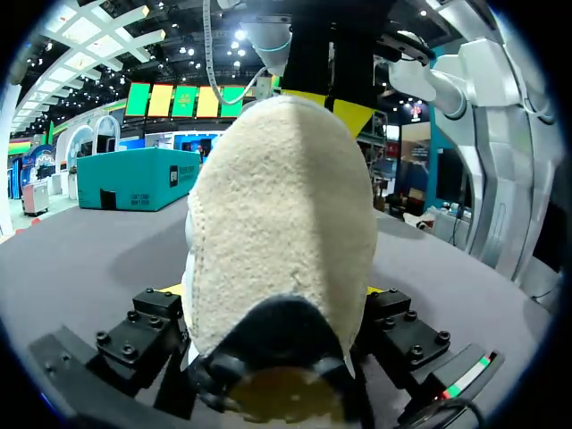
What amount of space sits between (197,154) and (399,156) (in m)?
4.494

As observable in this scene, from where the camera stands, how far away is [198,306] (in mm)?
49

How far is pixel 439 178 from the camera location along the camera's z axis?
942 millimetres

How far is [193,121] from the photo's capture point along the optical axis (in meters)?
4.377

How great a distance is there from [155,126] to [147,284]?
5.761 metres

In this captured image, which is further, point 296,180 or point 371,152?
point 371,152

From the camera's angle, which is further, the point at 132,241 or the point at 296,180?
the point at 132,241

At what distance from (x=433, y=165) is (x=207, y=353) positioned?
3334 millimetres

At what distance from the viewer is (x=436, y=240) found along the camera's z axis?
0.294 m

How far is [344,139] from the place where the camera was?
0.199 feet

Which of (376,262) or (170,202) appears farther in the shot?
(170,202)

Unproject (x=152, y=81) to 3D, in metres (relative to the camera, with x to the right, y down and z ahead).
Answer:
(-3.594, -3.732, 3.474)

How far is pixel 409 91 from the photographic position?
33.3 centimetres

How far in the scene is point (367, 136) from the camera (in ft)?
7.683

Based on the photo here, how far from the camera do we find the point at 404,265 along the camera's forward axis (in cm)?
20.3

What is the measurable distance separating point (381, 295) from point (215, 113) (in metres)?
5.506

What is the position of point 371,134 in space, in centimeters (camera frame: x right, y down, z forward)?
(134.5, -113.8, 234.2)

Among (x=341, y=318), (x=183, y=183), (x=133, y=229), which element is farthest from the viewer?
(x=183, y=183)

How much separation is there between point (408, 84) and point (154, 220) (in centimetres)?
66.6

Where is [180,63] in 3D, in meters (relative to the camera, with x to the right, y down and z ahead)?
(-2.578, -3.933, 3.305)

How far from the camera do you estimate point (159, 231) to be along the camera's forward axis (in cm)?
25.8

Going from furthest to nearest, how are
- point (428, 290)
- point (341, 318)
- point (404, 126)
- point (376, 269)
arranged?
point (404, 126)
point (376, 269)
point (428, 290)
point (341, 318)

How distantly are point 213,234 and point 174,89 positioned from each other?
19.840ft
